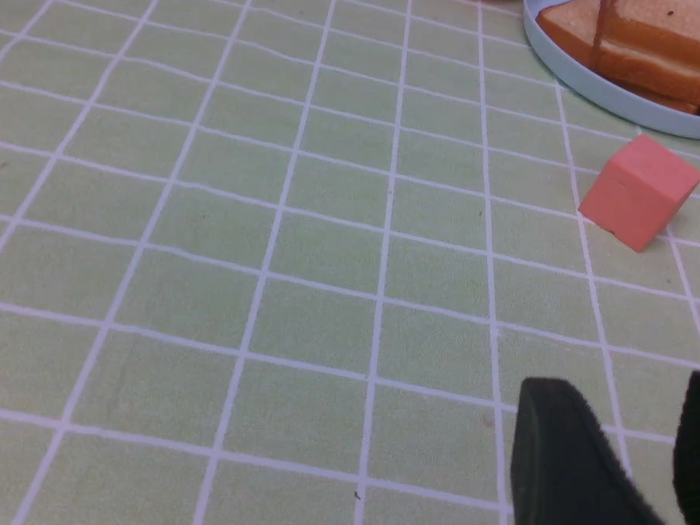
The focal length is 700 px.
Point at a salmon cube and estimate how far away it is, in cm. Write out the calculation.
Position in the image: (636, 192)
Opposite edges: (610, 231), (669, 150)
Span in the image = sqrt((669 - 610)**2 + (231 - 150)**2) = 100 px
Physical span ~ 4.5 cm
Distance = focal length * physical span / span in the image = 700 * 4.5 / 100 = 31.5 cm
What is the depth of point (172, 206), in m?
0.279
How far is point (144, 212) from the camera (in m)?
0.274
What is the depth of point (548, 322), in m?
0.279
